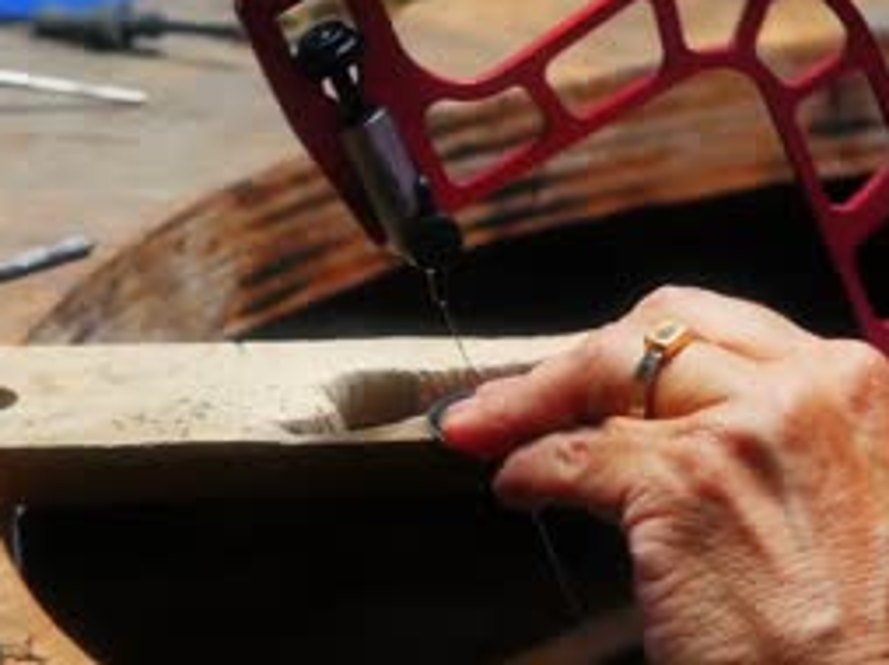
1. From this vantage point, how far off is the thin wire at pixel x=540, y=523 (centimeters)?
approximately 105.8 centimeters
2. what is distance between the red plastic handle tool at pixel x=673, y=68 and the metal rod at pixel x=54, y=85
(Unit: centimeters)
approximately 18.4 centimeters
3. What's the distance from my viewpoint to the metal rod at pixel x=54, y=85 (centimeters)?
approximately 98.5 centimeters
